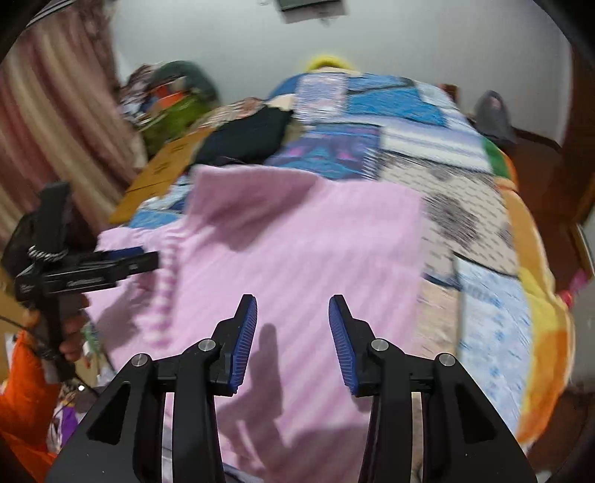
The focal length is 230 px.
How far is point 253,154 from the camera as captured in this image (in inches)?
17.35

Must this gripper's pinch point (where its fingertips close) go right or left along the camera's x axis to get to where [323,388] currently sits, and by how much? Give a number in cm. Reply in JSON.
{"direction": "right", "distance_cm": 1.9}

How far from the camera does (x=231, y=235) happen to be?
21.9 cm

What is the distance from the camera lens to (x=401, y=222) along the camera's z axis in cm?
18.0

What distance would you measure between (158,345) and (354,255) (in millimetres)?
189

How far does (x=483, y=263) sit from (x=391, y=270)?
161mm

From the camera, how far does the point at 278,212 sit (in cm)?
21.6

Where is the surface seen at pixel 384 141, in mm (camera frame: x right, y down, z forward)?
(167, -189, 355)

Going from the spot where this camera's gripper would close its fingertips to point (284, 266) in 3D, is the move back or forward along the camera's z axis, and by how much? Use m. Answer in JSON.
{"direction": "forward", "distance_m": 0.056}

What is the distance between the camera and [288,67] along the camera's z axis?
1242mm

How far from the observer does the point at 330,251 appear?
18.0cm

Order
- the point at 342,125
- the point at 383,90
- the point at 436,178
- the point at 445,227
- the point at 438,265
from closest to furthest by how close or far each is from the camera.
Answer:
1. the point at 438,265
2. the point at 445,227
3. the point at 436,178
4. the point at 342,125
5. the point at 383,90

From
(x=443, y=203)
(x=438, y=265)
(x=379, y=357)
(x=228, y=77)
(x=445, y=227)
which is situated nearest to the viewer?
(x=379, y=357)

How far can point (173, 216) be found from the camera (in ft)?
1.28

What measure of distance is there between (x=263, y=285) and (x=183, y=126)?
170.7 centimetres

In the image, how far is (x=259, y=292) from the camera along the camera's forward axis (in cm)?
17.7

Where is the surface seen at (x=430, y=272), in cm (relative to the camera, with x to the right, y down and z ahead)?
(12.7, 2.3, 18.2)

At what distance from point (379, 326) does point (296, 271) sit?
7.6cm

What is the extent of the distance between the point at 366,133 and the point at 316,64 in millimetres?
1310

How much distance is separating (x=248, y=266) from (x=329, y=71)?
2.749 ft

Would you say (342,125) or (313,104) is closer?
(342,125)

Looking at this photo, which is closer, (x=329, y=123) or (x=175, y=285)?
(x=175, y=285)

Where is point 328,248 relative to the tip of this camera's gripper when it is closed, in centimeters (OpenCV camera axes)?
(2.9, -3.6, 5.4)

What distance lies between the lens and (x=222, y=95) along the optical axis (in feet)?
4.95

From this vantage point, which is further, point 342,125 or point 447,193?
point 342,125

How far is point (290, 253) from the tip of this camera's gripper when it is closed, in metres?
0.07

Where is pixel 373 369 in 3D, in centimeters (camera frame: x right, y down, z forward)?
(2.8, 4.1, 6.6)
